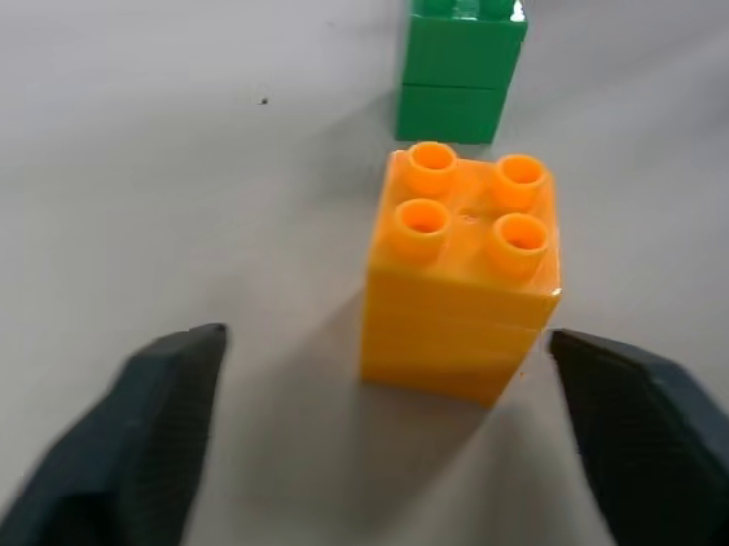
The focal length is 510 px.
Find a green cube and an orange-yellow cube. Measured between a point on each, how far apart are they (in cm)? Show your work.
Green cube: pixel (459, 71), depth ≈ 14.1 cm
Orange-yellow cube: pixel (464, 286), depth ≈ 8.4 cm
Offset in the image plane ≈ 6.4 cm
Depth offset = 14.1 - 8.4 = 5.7 cm
Straight-line distance = √(offset in the image plane² + depth offset²) = √(6.4² + 5.7²) = 8.6 cm
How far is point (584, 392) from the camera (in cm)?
9.1
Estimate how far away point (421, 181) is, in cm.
9.2
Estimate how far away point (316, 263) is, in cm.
12.7
